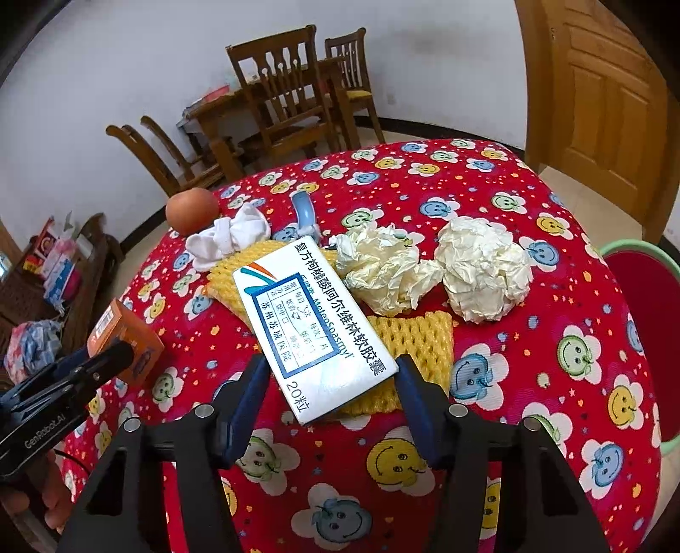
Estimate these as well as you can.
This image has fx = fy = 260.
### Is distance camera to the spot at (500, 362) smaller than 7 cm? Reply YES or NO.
NO

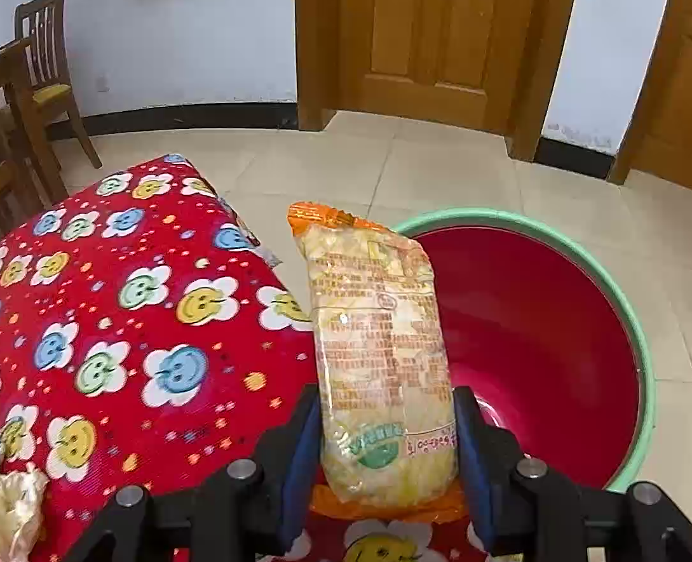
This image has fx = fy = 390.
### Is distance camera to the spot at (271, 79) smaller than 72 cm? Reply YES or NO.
NO

